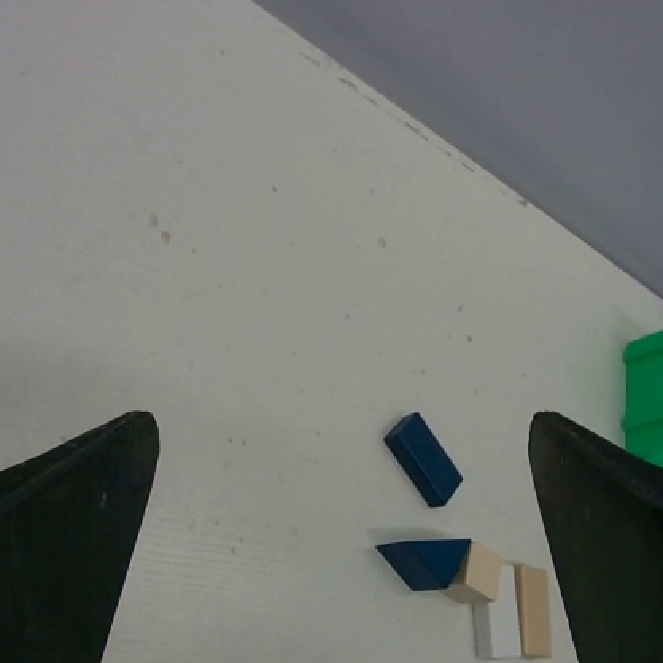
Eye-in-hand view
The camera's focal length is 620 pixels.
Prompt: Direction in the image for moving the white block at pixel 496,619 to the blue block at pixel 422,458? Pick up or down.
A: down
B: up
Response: B

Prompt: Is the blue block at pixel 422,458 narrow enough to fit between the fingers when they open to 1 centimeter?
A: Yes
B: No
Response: B

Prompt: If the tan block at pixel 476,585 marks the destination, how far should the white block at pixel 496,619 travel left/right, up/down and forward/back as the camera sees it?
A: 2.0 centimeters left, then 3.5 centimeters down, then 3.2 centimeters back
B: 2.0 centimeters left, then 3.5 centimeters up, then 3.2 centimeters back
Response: B

